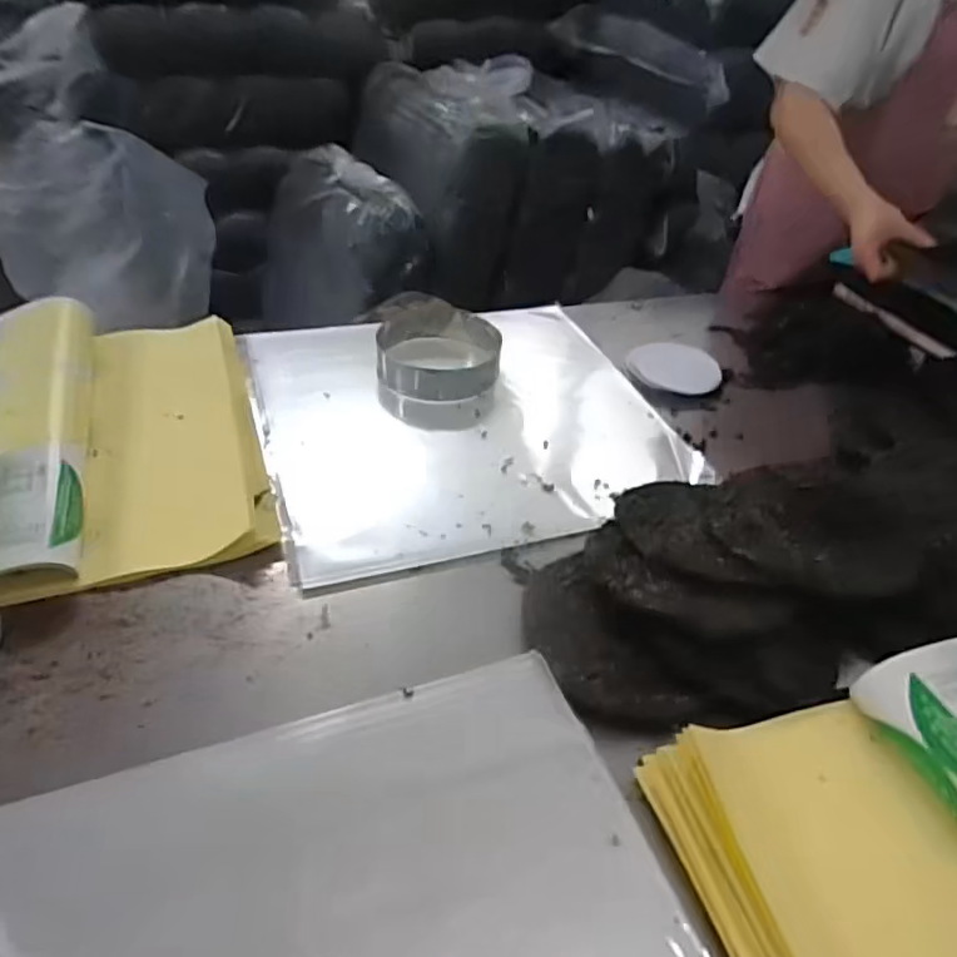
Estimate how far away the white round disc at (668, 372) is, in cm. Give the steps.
Endpoints: (625, 357), (723, 379)
Real size ≈ 15.4 cm
Size in pixels = sqrt((723 - 625)^2 + (379 - 357)^2) = 100 px
Focal length ≈ 710 px
Distance = focal length * real size / size in pixels = 710 * 15.4 / 100 = 109.3 cm
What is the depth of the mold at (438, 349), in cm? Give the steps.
Endpoints: (376, 355), (500, 355)
Real size ≈ 18.3 cm
Size in pixels = 500 - 376 = 124 px
Distance = focal length * real size / size in pixels = 710 * 18.3 / 124 = 104.8 cm
